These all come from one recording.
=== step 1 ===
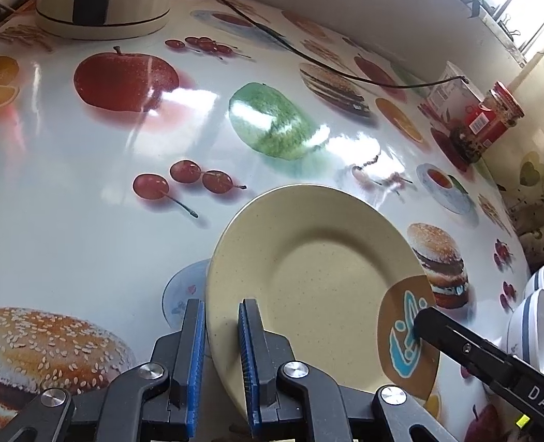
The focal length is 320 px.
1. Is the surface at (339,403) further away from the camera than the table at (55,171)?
no
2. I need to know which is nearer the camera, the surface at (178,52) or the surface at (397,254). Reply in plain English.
Comparing the surface at (178,52) with the surface at (397,254), the nearer to the camera is the surface at (397,254).
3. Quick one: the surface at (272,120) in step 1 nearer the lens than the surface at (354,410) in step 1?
no
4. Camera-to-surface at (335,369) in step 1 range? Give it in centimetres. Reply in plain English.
The camera's distance to the surface at (335,369) in step 1 comes out to 14.3 cm.
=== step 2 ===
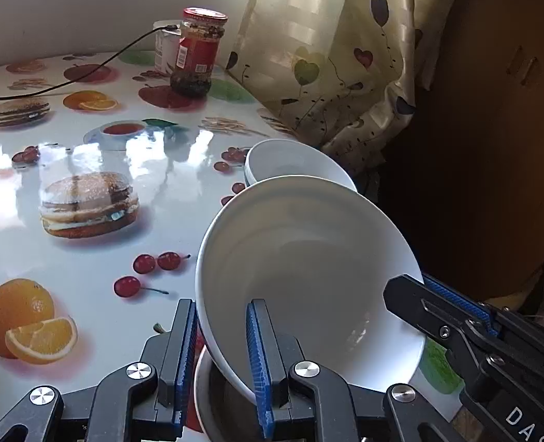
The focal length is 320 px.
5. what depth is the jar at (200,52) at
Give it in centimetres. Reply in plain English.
In camera coordinates, the jar at (200,52) has a depth of 40.7 cm.
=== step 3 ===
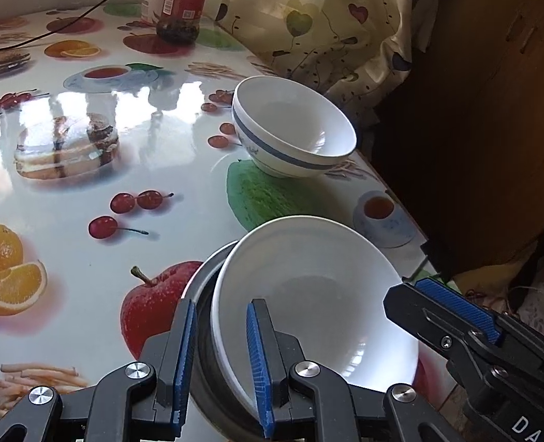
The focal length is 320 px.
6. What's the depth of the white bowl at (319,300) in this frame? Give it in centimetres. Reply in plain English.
The z-distance from the camera to the white bowl at (319,300) is 16.4 cm.
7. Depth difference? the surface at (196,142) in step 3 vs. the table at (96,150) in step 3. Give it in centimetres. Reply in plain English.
The surface at (196,142) in step 3 is farther from the camera than the table at (96,150) in step 3 by 5.0 cm.
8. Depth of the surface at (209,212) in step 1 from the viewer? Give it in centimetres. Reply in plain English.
The depth of the surface at (209,212) in step 1 is 18.1 cm.
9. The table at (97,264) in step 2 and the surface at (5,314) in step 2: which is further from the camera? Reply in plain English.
Seen from the camera, of the table at (97,264) in step 2 and the surface at (5,314) in step 2 the further one is the table at (97,264) in step 2.
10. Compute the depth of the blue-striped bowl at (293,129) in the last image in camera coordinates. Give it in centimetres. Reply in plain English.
Along the camera's viewing axis, the blue-striped bowl at (293,129) in the last image is 29.2 cm out.
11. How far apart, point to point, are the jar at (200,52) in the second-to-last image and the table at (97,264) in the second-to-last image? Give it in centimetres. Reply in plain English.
The distance from the jar at (200,52) in the second-to-last image to the table at (97,264) in the second-to-last image is 33.9 cm.
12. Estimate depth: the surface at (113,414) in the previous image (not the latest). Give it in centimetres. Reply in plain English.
Along the camera's viewing axis, the surface at (113,414) in the previous image (not the latest) is 5.5 cm out.
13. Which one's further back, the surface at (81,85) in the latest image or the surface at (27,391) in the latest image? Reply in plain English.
Depth comparison of the surface at (81,85) in the latest image and the surface at (27,391) in the latest image: the farther is the surface at (81,85) in the latest image.
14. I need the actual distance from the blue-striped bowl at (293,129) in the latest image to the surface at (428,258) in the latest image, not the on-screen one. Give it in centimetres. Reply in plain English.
From the blue-striped bowl at (293,129) in the latest image to the surface at (428,258) in the latest image it is 19.4 cm.
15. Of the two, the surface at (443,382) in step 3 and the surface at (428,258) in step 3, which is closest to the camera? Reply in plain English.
In the depth comparison of the surface at (443,382) in step 3 and the surface at (428,258) in step 3, the closer one is the surface at (443,382) in step 3.
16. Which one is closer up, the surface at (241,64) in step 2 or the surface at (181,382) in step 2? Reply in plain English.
Out of the surface at (241,64) in step 2 and the surface at (181,382) in step 2, closest to the camera is the surface at (181,382) in step 2.
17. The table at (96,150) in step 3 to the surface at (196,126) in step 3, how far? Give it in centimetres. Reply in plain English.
A straight line from the table at (96,150) in step 3 to the surface at (196,126) in step 3 would be 10.2 cm long.
